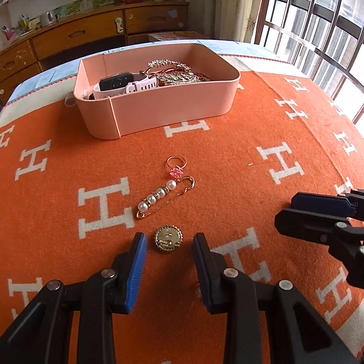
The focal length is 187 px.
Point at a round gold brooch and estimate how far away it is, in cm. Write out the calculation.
Pixel: (168, 238)
Opposite edges: (155, 245), (181, 231)
Apparent size = √((181 − 155)² + (245 − 231)²) = 30 px
True size ≈ 2.0 cm
Distance from the camera = focal length × true size / apparent size = 187 × 2.0 / 30 = 12.5 cm
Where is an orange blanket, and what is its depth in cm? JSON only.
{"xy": [235, 165], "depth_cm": 16.0}
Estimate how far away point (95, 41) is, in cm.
68.8
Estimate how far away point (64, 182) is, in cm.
15.1
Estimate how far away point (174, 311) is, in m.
0.104
